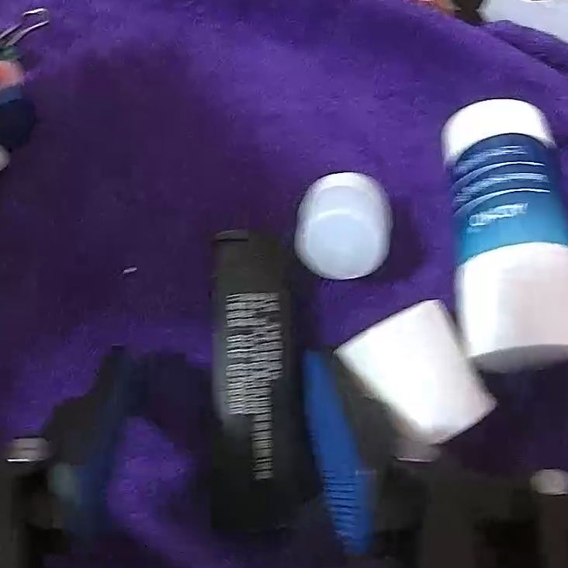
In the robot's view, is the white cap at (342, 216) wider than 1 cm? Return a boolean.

True

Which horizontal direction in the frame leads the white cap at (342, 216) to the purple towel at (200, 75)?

left

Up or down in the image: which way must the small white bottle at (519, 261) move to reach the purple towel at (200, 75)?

up

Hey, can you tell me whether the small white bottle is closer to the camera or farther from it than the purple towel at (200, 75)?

closer

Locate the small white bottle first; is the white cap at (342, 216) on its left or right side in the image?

left

